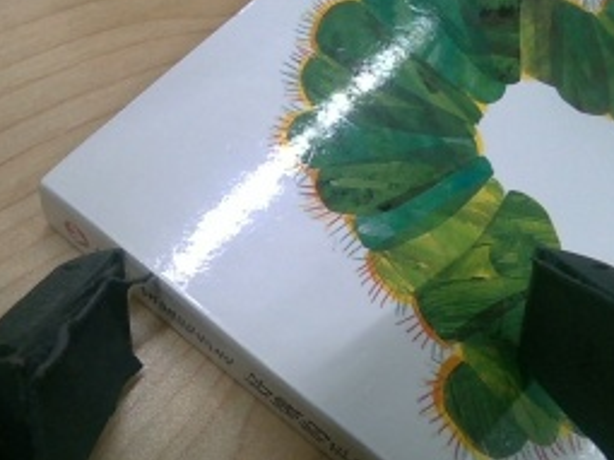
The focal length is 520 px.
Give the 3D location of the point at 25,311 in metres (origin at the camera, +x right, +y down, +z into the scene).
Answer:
(-0.038, 0.011, 0.067)

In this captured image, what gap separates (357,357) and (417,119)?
51 mm

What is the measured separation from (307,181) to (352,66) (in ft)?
0.104

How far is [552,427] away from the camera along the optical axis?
0.092m

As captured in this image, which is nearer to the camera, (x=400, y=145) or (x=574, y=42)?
(x=400, y=145)

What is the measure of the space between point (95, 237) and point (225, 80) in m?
0.040

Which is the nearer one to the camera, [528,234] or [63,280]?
[63,280]

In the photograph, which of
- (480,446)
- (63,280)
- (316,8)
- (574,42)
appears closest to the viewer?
(63,280)

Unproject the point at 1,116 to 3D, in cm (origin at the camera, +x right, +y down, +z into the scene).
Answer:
(-7.2, -2.7, 11.9)

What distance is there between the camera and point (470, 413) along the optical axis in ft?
0.326

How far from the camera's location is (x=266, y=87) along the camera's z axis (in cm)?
10.5

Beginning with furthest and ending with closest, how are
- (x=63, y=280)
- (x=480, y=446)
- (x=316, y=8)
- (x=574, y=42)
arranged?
1. (x=574, y=42)
2. (x=316, y=8)
3. (x=480, y=446)
4. (x=63, y=280)

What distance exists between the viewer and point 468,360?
0.097 metres

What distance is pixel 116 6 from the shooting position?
0.490 feet

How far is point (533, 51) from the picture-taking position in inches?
5.42

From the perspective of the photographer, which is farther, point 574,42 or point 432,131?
point 574,42

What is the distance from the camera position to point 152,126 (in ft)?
0.357

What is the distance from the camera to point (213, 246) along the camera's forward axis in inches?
3.91

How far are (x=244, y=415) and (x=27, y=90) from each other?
9.4cm

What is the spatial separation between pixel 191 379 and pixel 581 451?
0.235 feet

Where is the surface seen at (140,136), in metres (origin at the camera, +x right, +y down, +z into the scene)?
(-0.035, -0.020, 0.107)

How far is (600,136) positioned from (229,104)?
0.291ft

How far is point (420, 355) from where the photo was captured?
0.101 m
